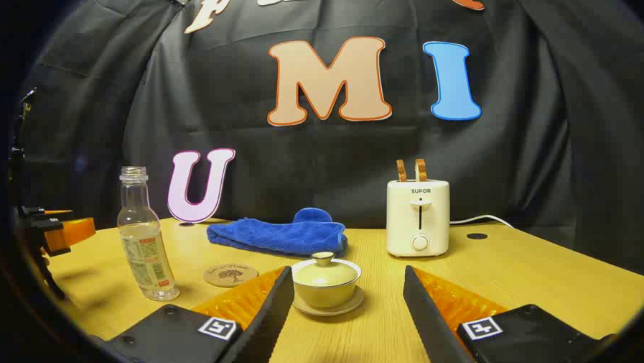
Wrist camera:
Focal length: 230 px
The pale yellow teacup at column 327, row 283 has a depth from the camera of 22.2 centimetres.
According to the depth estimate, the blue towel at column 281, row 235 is 50.1 centimetres from the camera.
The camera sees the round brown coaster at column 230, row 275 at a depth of 31.0 centimetres.
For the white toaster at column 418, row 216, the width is 12.5 centimetres.
